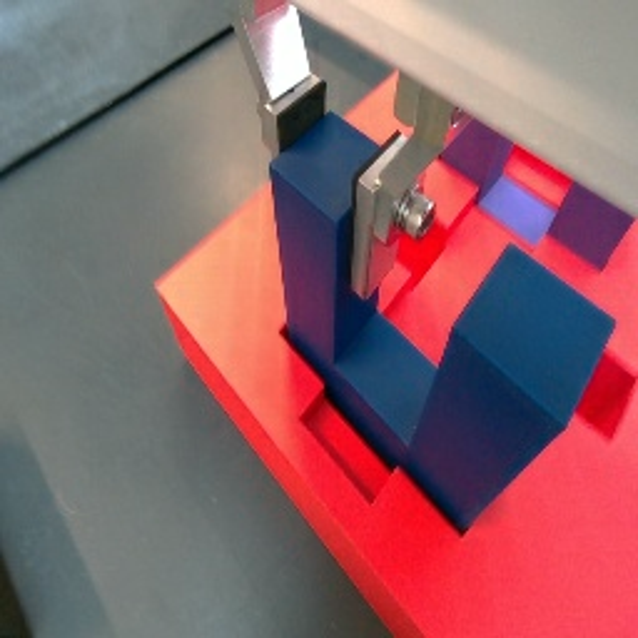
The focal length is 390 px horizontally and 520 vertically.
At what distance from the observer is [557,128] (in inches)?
2.40

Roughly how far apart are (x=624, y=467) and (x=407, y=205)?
0.130 m

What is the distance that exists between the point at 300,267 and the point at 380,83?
10.99 inches

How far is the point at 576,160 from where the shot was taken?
2.41 inches

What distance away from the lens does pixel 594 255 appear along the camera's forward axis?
20.2cm

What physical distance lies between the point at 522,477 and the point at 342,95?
0.300m

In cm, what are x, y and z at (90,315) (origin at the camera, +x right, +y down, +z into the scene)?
(-15.1, -0.2, 26.3)

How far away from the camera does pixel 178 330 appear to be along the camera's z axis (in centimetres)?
21.7

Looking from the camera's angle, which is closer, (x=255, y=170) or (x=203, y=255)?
(x=203, y=255)

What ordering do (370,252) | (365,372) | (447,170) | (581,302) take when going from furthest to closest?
(447,170) → (365,372) → (370,252) → (581,302)

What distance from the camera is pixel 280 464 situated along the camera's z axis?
181 mm

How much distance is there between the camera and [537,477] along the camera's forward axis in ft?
0.518

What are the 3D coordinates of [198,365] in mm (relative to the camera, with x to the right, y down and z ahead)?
(-66, 20, 225)

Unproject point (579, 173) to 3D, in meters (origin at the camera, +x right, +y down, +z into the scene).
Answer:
(0.043, -0.018, 0.062)

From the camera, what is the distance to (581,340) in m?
0.103

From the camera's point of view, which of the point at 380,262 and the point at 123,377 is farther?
the point at 123,377

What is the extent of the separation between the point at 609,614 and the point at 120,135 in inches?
15.78

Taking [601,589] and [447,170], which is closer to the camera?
[601,589]

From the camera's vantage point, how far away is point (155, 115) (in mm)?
358

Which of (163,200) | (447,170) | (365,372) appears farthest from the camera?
(163,200)

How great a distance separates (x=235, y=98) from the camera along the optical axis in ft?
1.207

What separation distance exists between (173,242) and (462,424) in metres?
0.236

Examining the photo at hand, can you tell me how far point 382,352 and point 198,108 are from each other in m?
0.277
